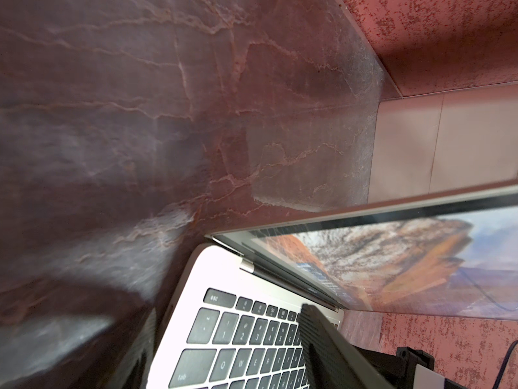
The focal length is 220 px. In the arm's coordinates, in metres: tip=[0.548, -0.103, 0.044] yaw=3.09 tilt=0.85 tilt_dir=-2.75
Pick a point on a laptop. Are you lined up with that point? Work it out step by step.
Laptop: at (235, 293)
Where the gripper would land, going straight down: (201, 298)
Gap right in the image ~ 0.024 m
Gap up in the image ~ -0.008 m (measured parallel to the ground, though from here the point appears above the landing spot)
Image right, in the arm's axes = (cos(yaw), sin(yaw)) = (cos(3.09), sin(3.09)) = (-0.999, 0.052)
Image up, in the arm's axes = (-sin(yaw), cos(yaw)) = (-0.052, -0.999)
Move = gap right * image right + gap up * image up = 0.024 * (-0.999, 0.052) + (-0.008) * (-0.052, -0.999) = (-0.024, 0.009) m
New position = tip + move = (0.548, -0.103) + (-0.024, 0.009) = (0.524, -0.094) m
Distance to move = sqrt((-0.024)**2 + 0.009**2) = 0.026 m
Lined up (within 0.02 m)? 0.026 >= 0.02, so no
